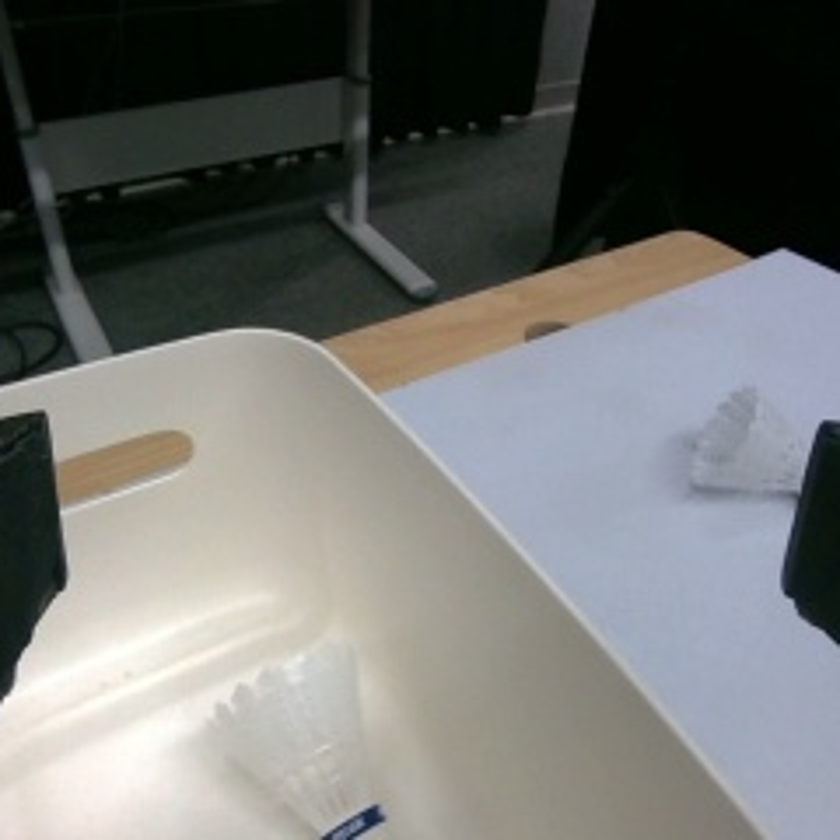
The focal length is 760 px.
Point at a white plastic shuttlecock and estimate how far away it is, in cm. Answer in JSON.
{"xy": [288, 722], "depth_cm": 31.1}
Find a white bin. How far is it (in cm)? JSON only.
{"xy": [309, 537], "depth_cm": 34.1}
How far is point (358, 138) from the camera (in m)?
1.837
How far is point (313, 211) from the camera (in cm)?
213.7
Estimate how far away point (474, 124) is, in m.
2.624
